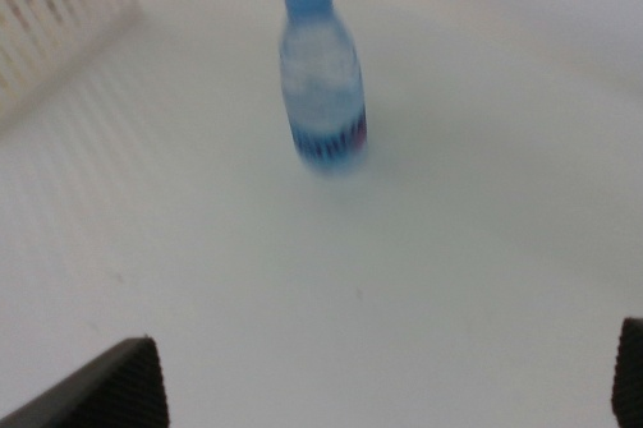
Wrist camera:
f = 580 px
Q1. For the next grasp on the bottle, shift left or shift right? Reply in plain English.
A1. Going by the photo, left.

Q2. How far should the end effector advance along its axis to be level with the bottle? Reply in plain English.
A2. Around 0.342 m forward.

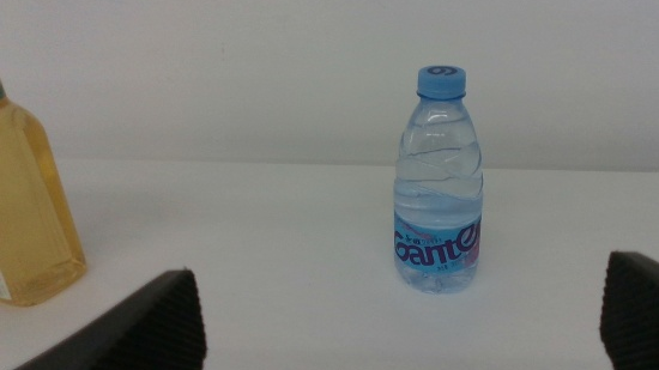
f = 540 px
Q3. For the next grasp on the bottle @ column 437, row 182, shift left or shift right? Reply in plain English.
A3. Going by the photo, right.

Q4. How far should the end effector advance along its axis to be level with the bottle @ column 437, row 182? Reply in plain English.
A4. Around 0.225 m forward.

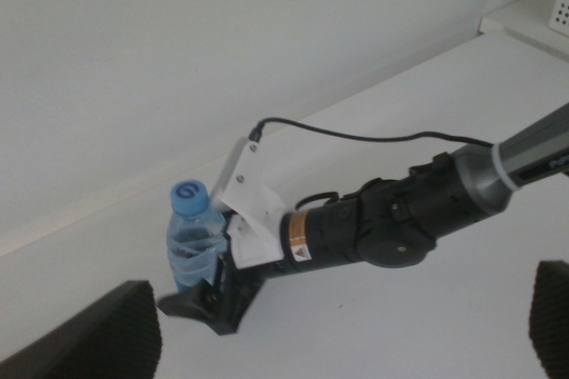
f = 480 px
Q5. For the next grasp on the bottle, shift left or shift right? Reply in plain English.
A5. Going by the photo, left.

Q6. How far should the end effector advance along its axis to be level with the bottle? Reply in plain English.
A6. Around 0.290 m forward.

